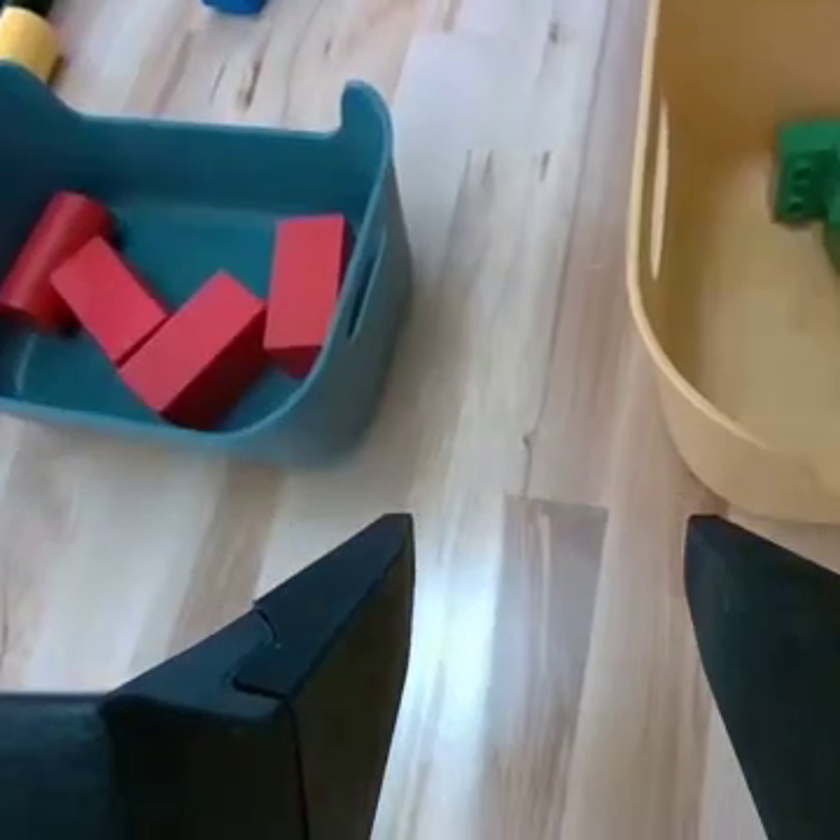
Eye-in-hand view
In end-effector terms, how much left/right and up/down until the tool tip points at the yellow cylindrical block? Report lengths in cm.
The sideways and vertical offset from the gripper's axis to the yellow cylindrical block is 25.5 centimeters left and 11.4 centimeters up.
How far into the scene is the yellow cylindrical block, counting from the camera? Report lengths in cm.
Seen from the camera, the yellow cylindrical block lies at a depth of 39.5 centimeters.
